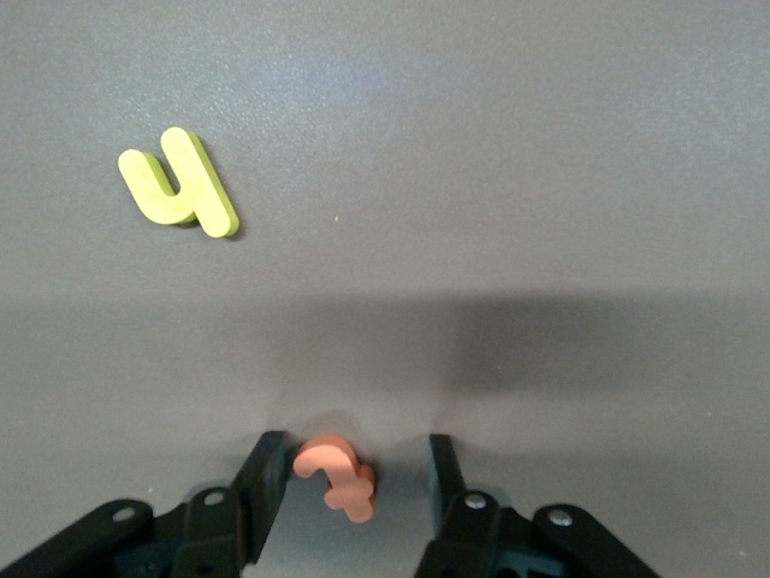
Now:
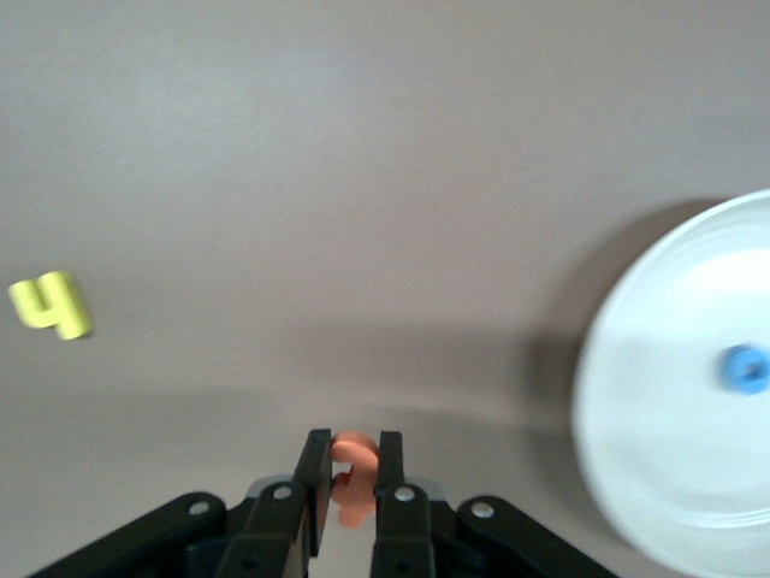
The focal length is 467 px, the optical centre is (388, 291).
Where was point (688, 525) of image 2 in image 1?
out of view
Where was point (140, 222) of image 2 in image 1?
[302, 31]
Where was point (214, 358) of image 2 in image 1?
[442, 248]
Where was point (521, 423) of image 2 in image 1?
out of view
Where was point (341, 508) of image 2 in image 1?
moved
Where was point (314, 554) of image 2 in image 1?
on the gripper
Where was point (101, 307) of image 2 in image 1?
[253, 187]
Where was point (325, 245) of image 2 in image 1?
[615, 25]
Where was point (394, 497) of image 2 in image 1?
on the gripper
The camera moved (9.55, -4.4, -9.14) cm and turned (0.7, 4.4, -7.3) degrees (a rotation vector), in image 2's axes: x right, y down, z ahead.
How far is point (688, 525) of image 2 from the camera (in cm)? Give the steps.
Match in image 1: out of view, so can't triangulate
Estimated depth ≈ 24.8 cm
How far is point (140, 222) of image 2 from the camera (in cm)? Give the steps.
Match in image 1: (302, 31)
Lens distortion: small
With the camera's turn undone = (302, 31) rotated by (-0.7, -4.4, 7.3) degrees = (299, 24)
Disparity in y = 24 - 222 = -198 px
Pixels from centre = 24 - 291 = -267 px
Depth = (focal length * move down - pixels from centre * move ahead) / disparity = (467 * (-4.4) - (-267) * (-9.14)) / (-198) = (-2054.8 - 2440.38) / (-198) = -4495.18 / (-198) = 22.7 cm
